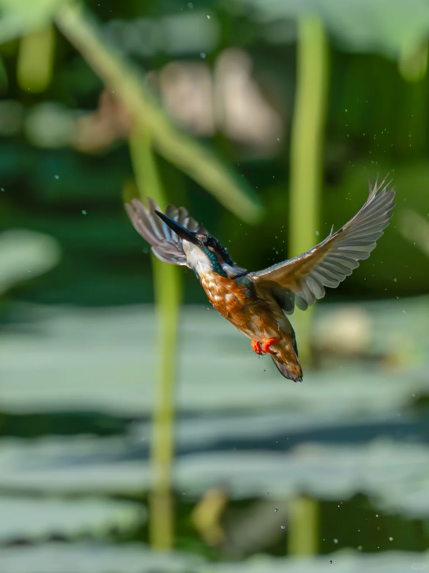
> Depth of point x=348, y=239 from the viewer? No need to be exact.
96 centimetres
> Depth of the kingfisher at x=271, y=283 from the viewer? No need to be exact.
102 centimetres
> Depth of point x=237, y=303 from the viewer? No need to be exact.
101 centimetres
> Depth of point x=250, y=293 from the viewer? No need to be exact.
102 centimetres
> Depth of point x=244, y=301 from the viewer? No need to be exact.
102 centimetres
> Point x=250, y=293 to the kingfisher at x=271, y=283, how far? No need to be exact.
2 centimetres
